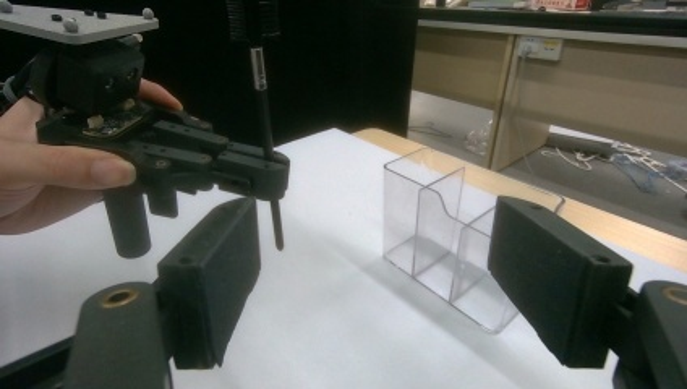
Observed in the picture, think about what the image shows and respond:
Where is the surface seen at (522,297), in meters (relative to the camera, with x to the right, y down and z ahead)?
(0.044, 0.025, 0.085)

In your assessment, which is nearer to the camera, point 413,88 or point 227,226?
point 227,226

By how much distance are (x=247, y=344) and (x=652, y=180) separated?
2.189 metres

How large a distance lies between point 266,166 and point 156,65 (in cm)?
69.8

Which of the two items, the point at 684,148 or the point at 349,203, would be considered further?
the point at 684,148

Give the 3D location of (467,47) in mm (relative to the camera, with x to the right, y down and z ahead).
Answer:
(583, -685, 1639)

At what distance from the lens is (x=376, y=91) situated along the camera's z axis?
1.241 meters

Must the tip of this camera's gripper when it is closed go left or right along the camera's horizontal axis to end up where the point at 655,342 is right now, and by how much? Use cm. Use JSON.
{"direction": "right", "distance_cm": 4.0}

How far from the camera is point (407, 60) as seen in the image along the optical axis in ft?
4.281

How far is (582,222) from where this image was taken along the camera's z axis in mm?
420

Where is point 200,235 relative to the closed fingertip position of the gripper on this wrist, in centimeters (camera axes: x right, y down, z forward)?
(-3.8, 0.2, -4.0)

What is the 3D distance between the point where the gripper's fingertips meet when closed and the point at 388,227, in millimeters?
219

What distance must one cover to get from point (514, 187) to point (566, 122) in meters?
1.473

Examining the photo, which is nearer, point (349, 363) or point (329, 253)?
point (349, 363)

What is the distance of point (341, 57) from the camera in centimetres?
106.7

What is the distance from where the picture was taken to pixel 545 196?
0.258 m

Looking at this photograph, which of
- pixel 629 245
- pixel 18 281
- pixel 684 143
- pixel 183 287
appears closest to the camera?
pixel 183 287

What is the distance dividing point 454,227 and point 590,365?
0.192 metres

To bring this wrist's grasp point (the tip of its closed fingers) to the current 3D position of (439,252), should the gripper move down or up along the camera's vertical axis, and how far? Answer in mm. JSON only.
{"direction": "down", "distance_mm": 40}

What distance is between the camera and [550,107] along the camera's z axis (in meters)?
1.496

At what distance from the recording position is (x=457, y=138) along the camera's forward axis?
2134 millimetres

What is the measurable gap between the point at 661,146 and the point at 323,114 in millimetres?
1239

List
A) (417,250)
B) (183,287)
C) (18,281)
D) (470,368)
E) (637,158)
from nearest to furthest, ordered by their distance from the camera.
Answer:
(183,287) → (470,368) → (417,250) → (18,281) → (637,158)

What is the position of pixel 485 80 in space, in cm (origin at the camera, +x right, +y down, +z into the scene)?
(66.7, -53.4, 164.2)

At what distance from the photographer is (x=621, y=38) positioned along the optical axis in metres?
1.204

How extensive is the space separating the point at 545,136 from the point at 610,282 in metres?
2.315

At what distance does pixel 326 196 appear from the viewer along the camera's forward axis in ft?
1.480
